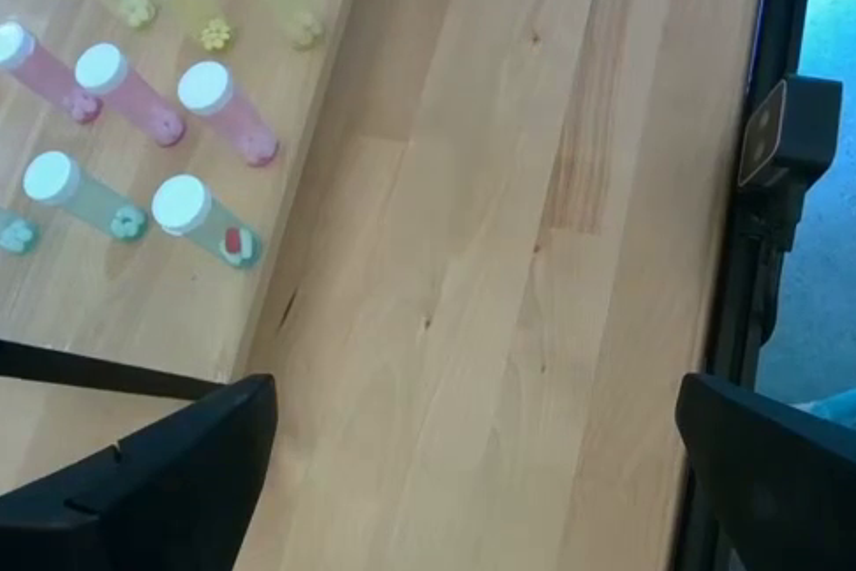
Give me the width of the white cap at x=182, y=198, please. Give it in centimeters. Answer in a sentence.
To grasp the white cap at x=182, y=198, the gripper must open about 2.6 cm.
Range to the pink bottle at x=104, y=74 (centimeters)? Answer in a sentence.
The distance from the camera to the pink bottle at x=104, y=74 is 29.0 cm.
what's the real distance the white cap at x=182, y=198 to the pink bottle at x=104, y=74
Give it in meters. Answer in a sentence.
distance from the white cap at x=182, y=198 to the pink bottle at x=104, y=74 is roughly 0.092 m
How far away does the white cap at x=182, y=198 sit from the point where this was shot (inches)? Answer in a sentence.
The z-distance from the camera to the white cap at x=182, y=198 is 10.2 in.
